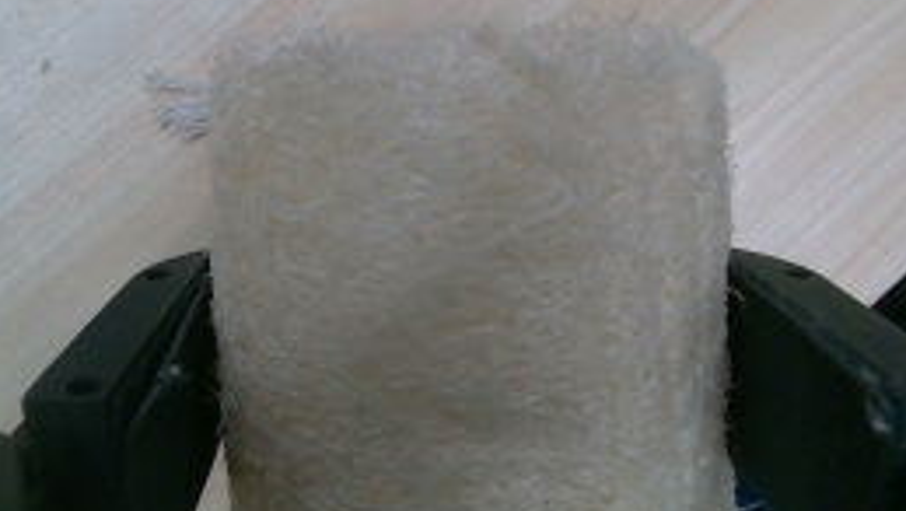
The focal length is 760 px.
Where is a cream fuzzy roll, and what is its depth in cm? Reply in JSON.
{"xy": [466, 358], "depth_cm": 7.6}
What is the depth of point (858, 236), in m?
0.186
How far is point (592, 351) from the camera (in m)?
0.076
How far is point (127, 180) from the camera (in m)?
0.141
